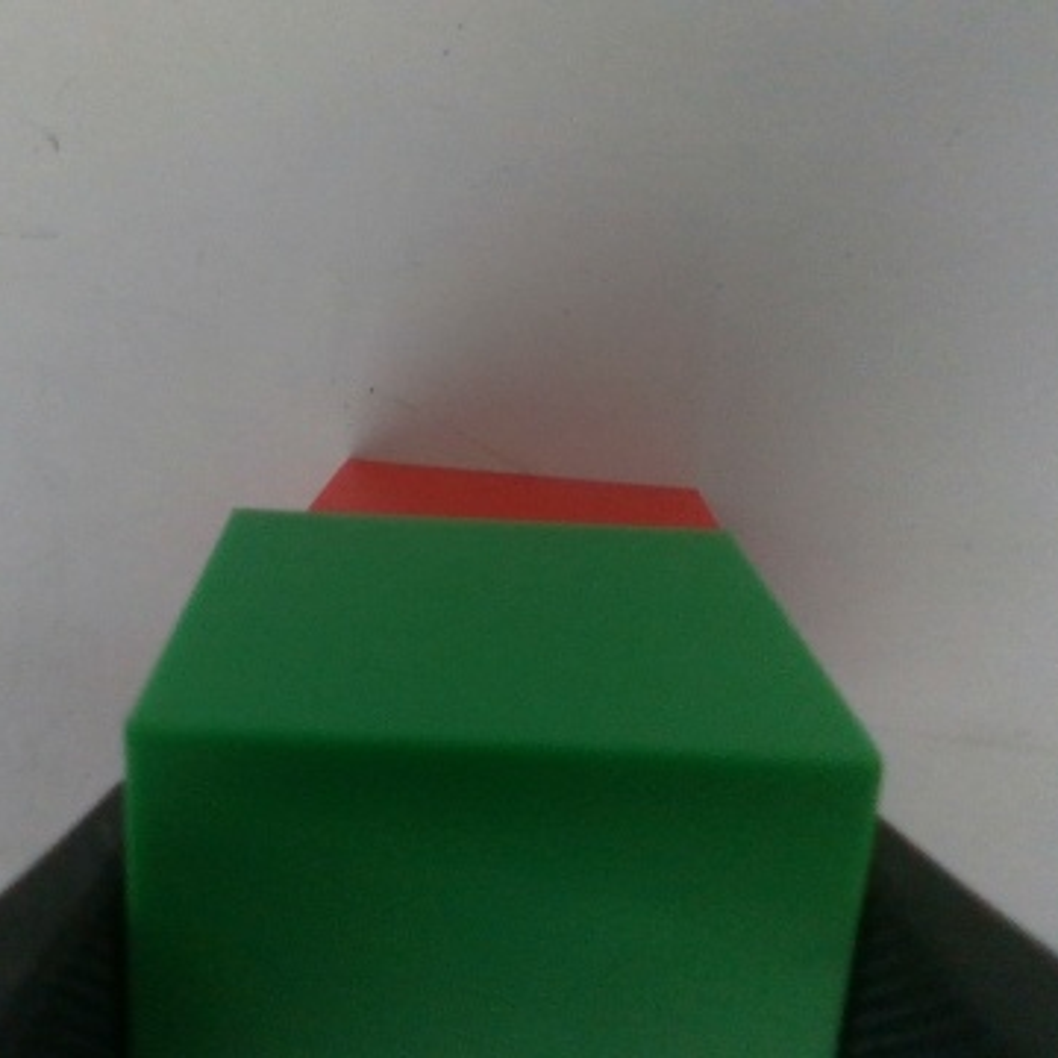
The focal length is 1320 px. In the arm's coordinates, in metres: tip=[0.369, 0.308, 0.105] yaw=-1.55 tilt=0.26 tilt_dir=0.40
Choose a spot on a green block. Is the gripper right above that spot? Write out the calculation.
Green block: at (501, 794)
Where the gripper would land: (459, 894)
Gap right in the image: about 0.004 m
Gap up in the image: about 0.018 m
Image right, in the arm's axes = (cos(yaw), sin(yaw)) = (cos(-1.55), sin(-1.55)) = (0.021, -1.000)
Image up, in the arm's axes = (-sin(yaw), cos(yaw)) = (1.000, 0.021)
Move = gap right * image right + gap up * image up = 0.004 * (0.021, -1.000) + 0.018 * (1.000, 0.021) = (0.018, -0.004) m
Target = tip + move = (0.369, 0.308) + (0.018, -0.004) = (0.387, 0.304) m
Distance to move = sqrt(0.018^2 + (-0.004)^2) = 0.018 m
Lined up (within 0.02 m)? 0.018 < 0.02, so yes
